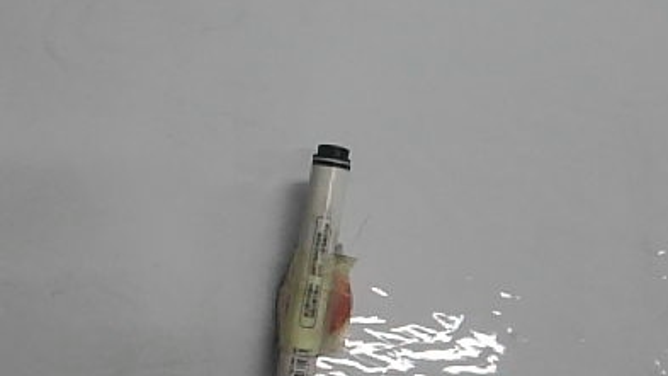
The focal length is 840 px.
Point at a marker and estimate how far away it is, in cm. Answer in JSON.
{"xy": [308, 284], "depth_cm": 32.3}
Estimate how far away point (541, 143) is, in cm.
36.1
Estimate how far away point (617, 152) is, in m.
0.364
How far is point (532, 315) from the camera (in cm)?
35.7
